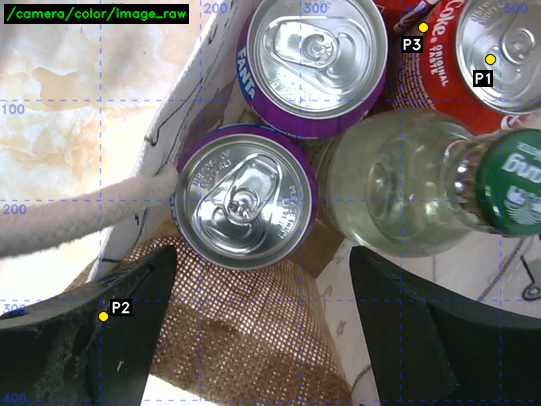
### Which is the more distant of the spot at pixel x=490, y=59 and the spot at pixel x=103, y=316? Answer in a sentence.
From the camera's viewpoint, the farther of the spot at pixel x=490, y=59 and the spot at pixel x=103, y=316 is the spot at pixel x=490, y=59.

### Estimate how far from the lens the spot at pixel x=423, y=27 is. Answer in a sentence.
The depth at the spot at pixel x=423, y=27 is 13.2 cm.

